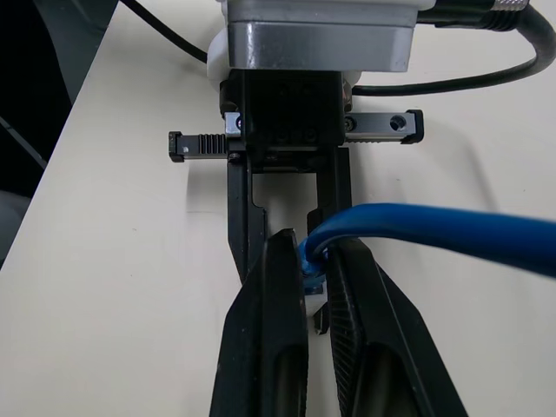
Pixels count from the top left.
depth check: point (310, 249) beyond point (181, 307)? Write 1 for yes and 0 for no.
0
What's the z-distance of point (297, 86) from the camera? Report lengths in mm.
117
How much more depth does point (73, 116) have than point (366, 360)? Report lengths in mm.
138
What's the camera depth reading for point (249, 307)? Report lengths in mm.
68
